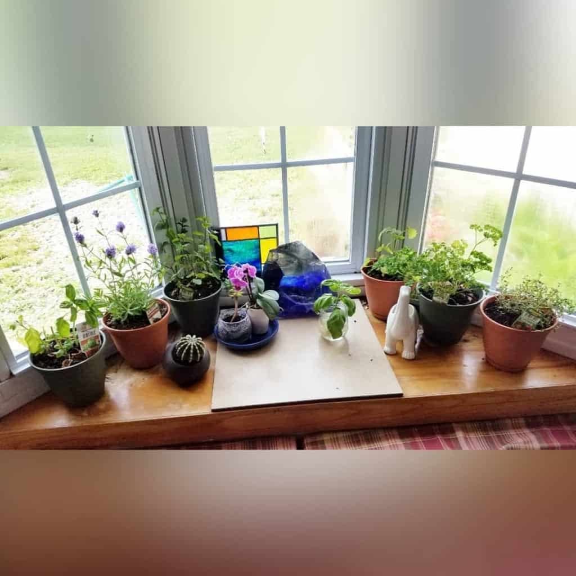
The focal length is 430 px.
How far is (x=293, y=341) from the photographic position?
1353mm

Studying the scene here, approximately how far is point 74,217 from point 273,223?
60cm

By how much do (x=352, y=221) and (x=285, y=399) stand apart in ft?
2.23

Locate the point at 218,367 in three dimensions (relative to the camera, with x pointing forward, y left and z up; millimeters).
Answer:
(1274, 205, -233)

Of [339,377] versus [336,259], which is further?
[336,259]

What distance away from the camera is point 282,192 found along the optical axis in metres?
1.43

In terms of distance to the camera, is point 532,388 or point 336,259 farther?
point 336,259

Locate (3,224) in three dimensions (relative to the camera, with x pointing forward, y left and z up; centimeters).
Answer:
(103, 68, 15)

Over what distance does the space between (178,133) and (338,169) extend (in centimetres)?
52

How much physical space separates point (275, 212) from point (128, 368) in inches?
26.9

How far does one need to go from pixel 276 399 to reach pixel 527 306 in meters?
0.72

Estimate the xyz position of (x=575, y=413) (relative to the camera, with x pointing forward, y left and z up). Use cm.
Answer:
(124, -83, -36)

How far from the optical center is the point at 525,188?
1225mm

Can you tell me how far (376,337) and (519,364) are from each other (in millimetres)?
405

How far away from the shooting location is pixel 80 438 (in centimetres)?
112

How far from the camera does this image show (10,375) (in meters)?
1.13

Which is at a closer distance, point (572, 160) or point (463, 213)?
point (572, 160)

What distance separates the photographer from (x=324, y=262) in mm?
1567

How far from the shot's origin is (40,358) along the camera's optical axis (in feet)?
3.58

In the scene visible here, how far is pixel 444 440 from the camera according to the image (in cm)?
121

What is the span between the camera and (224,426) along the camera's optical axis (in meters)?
1.17
